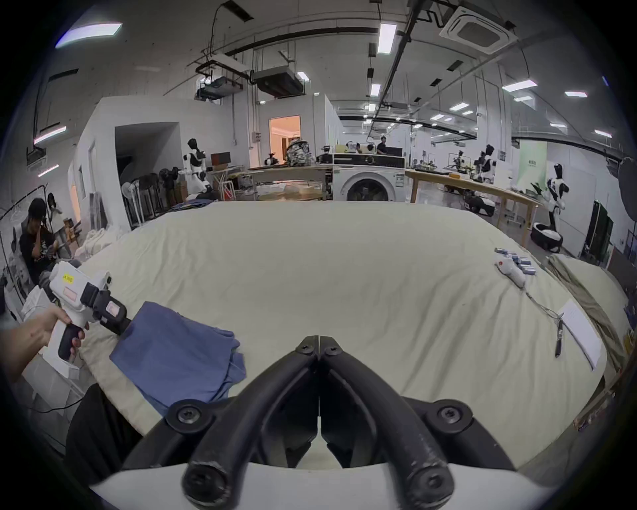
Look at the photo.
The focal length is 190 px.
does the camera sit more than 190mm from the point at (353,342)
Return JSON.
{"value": true}
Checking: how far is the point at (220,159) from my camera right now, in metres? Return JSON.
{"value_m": 4.513}
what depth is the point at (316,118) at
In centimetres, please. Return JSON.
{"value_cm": 508.4}
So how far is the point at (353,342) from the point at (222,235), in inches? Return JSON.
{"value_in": 22.7}
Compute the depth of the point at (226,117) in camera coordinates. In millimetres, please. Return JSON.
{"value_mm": 4638}
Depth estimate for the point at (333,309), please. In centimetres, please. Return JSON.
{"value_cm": 31.7}
